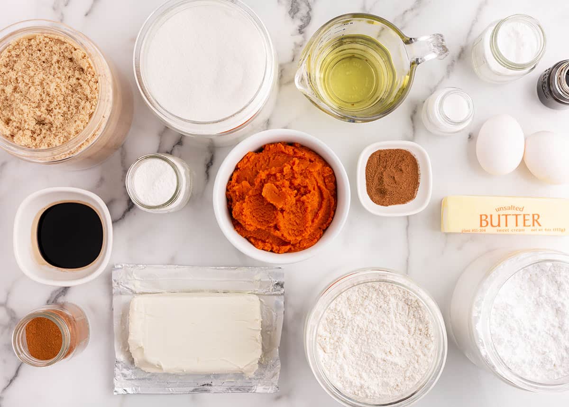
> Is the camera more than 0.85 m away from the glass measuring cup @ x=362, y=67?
nope
